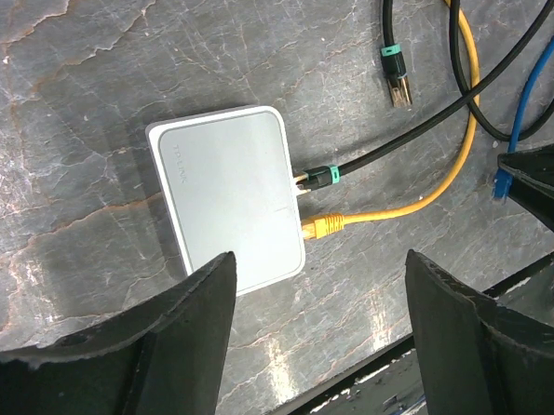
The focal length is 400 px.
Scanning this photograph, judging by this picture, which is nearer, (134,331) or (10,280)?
(134,331)

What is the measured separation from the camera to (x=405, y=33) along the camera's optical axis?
276mm

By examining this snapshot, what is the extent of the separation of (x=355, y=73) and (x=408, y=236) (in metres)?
0.139

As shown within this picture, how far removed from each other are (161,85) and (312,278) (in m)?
0.160

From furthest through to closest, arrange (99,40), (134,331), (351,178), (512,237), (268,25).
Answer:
(512,237)
(351,178)
(268,25)
(99,40)
(134,331)

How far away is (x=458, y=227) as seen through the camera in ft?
1.145

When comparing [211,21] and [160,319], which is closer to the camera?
[160,319]

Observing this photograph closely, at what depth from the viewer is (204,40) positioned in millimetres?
222

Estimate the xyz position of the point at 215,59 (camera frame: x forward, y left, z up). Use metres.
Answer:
(0.227, 0.033, 0.081)

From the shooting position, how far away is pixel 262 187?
0.754 ft

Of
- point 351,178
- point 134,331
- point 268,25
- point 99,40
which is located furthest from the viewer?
point 351,178

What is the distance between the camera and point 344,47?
0.258 meters

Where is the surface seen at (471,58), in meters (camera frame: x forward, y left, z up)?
(0.301, -0.153, 0.118)

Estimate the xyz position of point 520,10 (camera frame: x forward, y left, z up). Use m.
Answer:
(0.320, -0.208, 0.169)

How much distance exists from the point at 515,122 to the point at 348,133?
7.01 inches

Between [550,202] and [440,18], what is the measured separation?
173mm

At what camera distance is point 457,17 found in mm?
272

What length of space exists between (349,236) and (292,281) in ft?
0.176

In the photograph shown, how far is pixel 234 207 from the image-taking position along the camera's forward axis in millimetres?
226

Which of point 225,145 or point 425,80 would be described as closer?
point 225,145

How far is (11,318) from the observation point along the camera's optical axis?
216 mm

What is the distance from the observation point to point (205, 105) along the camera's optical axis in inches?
9.08

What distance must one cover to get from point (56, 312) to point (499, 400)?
0.726ft
